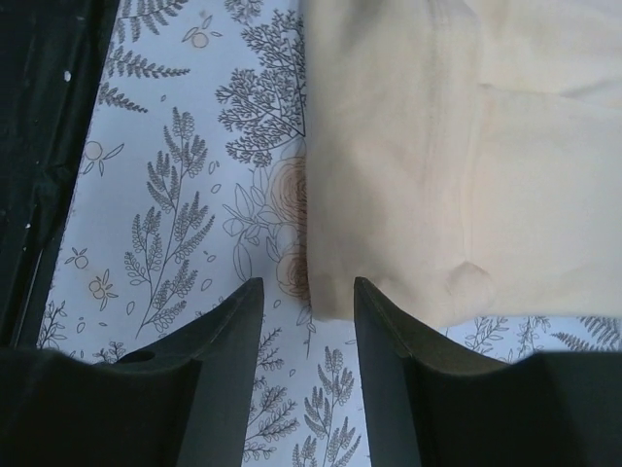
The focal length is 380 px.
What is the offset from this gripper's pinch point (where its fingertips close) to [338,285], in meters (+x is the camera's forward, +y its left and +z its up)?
(0.030, -0.014, -0.003)

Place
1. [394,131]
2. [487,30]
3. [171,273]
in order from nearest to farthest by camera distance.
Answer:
[394,131] < [171,273] < [487,30]

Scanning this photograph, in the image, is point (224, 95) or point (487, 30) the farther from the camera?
point (487, 30)

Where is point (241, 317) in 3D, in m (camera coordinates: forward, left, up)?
(0.103, 0.019, -0.021)

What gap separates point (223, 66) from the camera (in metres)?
0.187

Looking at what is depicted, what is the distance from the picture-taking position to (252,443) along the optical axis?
197 millimetres

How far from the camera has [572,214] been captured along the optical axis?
0.230 meters

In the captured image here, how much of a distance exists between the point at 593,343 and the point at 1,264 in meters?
0.331

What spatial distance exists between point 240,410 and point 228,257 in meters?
0.097

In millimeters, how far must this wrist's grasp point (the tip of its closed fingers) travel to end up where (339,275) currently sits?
32

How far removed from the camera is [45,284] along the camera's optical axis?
175mm

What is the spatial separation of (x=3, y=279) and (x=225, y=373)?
14.8cm

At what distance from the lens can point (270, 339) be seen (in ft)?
0.645

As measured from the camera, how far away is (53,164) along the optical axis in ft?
0.572

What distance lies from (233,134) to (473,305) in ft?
0.464

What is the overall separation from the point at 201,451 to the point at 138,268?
129 millimetres

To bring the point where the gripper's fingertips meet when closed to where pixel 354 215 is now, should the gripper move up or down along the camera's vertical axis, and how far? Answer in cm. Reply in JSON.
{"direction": "up", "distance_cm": 2.9}

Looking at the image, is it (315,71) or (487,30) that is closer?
(315,71)

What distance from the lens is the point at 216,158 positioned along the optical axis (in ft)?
0.616

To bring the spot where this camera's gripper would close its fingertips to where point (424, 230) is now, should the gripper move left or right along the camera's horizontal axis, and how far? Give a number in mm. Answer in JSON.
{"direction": "right", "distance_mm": 53}

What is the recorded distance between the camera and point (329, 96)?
166 mm

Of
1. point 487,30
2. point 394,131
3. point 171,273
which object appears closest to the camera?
point 394,131

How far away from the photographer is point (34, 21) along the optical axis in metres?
0.170

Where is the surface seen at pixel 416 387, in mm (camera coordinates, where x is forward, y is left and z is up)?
(62, -17, -24)

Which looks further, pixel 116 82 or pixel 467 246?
pixel 467 246

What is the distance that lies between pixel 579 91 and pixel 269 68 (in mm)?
183

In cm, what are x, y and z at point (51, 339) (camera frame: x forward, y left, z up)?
(17.6, 12.1, -4.7)
